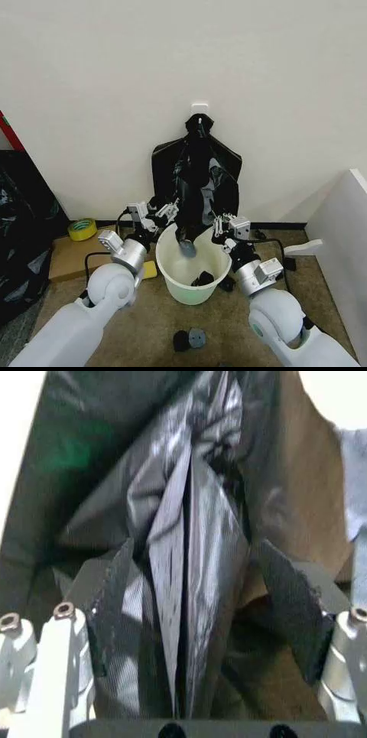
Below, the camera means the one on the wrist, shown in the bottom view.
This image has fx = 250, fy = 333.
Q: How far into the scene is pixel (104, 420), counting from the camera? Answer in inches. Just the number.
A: 7.5
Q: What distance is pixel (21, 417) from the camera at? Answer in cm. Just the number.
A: 21.4
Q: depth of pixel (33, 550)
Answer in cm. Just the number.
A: 20.9
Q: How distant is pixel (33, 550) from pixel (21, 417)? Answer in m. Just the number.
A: 0.091
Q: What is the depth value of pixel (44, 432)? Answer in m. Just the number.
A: 0.178
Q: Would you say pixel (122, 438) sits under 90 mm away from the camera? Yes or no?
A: No
